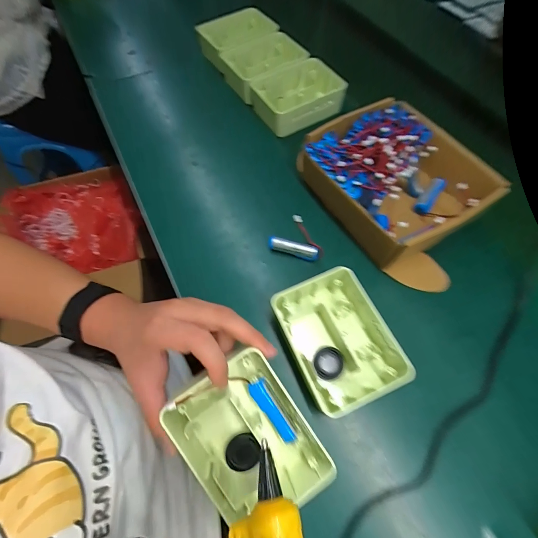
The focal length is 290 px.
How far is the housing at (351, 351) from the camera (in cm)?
34.4
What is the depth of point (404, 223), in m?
0.36
